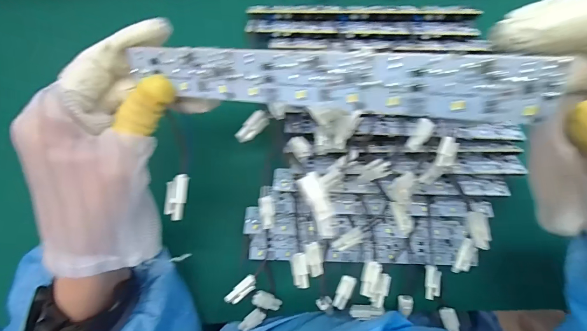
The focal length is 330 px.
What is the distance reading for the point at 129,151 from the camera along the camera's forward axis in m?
0.174

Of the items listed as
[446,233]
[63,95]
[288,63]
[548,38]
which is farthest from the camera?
[446,233]

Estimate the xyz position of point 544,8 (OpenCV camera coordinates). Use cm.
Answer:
(8.7, -5.4, 11.1)

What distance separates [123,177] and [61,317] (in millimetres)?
104

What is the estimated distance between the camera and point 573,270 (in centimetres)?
17.6

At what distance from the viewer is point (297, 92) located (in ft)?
0.482

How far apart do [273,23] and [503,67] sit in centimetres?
21.3

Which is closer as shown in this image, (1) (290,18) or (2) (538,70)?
(2) (538,70)

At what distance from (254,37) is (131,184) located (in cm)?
16.8

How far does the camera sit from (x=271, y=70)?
0.482ft

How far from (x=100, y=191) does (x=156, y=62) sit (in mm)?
72

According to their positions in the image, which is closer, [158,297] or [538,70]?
[538,70]

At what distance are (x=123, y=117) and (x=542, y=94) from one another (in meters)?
0.187

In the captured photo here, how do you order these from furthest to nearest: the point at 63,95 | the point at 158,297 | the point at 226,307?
the point at 226,307 > the point at 158,297 > the point at 63,95

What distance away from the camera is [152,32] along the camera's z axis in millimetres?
179

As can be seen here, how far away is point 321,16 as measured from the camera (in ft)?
0.919

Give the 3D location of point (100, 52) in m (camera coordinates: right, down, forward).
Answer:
(-0.098, -0.058, 0.169)

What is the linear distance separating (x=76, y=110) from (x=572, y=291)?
0.282 metres

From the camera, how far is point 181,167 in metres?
0.272

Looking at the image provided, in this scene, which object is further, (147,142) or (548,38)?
(147,142)

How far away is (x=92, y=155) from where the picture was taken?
16.8 centimetres

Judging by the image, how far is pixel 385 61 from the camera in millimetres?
126

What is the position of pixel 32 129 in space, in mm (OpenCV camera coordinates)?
(-128, -18, 165)
